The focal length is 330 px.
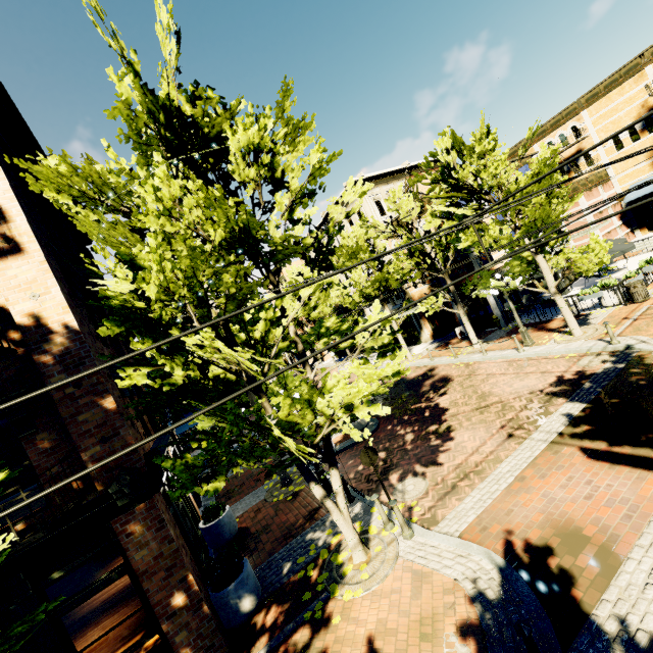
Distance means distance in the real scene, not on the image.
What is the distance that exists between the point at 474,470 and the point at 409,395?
26.3 feet

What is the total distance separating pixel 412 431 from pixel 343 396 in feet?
25.2

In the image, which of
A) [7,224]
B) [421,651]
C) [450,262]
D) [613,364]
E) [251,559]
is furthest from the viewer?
[450,262]

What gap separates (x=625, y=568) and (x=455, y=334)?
20.3 meters

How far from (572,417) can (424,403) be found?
6.29 metres

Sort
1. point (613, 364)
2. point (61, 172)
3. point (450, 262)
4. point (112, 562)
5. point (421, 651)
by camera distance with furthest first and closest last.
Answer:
1. point (450, 262)
2. point (112, 562)
3. point (613, 364)
4. point (61, 172)
5. point (421, 651)

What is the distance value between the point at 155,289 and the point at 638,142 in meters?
34.6

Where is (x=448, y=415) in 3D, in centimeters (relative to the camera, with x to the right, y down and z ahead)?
(466, 341, 1248)

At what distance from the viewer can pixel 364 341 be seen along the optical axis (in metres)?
7.82

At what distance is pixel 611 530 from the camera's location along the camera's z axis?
5.55 m

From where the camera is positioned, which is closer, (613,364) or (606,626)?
(606,626)

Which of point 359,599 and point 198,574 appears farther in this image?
point 198,574

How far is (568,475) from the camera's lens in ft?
23.2

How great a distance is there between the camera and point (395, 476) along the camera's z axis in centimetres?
1009

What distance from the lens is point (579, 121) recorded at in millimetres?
26500

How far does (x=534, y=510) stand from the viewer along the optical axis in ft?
21.7

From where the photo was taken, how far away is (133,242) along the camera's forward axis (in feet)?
19.6

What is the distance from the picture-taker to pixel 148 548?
6.13 meters

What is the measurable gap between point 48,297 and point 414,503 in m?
9.45

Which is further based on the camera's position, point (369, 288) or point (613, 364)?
point (369, 288)

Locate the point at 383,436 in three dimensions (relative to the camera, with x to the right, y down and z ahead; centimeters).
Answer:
(232, 449, 1338)

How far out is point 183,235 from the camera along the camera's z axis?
4.95 meters

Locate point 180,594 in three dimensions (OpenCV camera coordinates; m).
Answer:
(-2.78, 5.09, 6.21)
